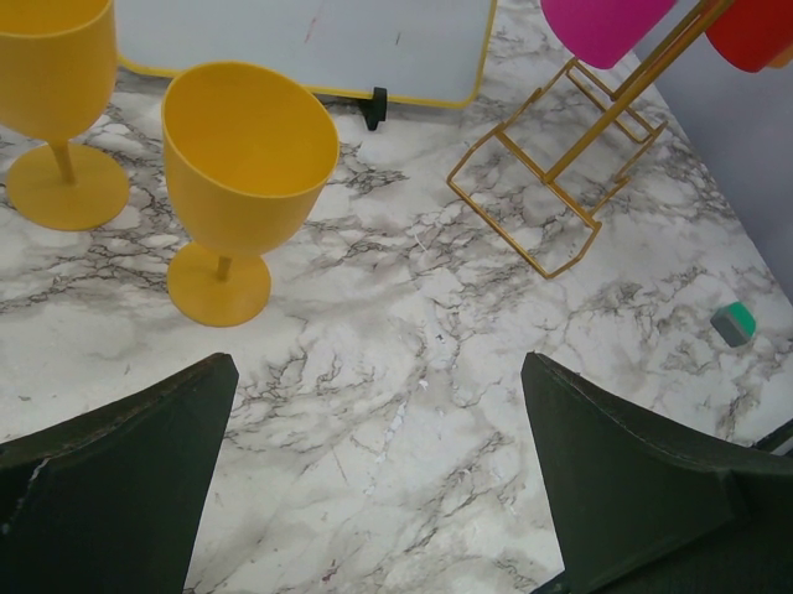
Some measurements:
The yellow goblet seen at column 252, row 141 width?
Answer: To fit around the yellow goblet seen at column 252, row 141, the fingers should spread 74 mm.
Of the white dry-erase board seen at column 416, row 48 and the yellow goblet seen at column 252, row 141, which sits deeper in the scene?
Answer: Looking at the white dry-erase board seen at column 416, row 48 and the yellow goblet seen at column 252, row 141, the one further back is the white dry-erase board.
